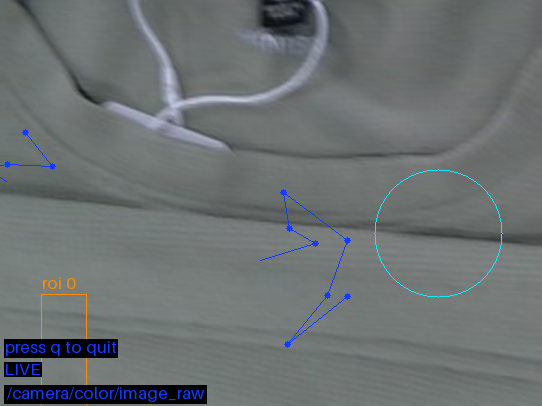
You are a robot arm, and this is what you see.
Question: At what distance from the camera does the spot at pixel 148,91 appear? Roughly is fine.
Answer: 269 millimeters.

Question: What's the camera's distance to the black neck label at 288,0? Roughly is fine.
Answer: 246 millimeters.

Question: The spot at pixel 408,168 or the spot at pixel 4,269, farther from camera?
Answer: The spot at pixel 4,269.

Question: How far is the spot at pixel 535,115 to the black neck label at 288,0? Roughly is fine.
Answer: 74 millimeters.

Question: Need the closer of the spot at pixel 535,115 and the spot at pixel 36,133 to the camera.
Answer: The spot at pixel 535,115.

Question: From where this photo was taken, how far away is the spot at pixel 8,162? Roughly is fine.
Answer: 293 millimeters.

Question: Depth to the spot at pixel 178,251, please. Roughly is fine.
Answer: 286 millimeters.

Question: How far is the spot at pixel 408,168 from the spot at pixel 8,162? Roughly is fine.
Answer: 123 millimeters.

